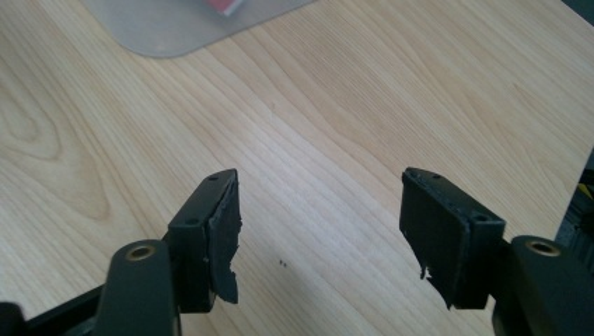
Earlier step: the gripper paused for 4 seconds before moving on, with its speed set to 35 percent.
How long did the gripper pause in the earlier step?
4 seconds

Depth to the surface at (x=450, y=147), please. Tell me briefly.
Depth: 203 mm.

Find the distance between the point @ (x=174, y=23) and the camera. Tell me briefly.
Roughly 185 mm.

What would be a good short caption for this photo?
Open black gripper over a table

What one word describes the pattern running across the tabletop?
Woodgrain

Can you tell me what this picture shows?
Two black gripper fingers are held apart above a light wooden surface, with part of a grey rounded-corner item and something red and white at the top edge.

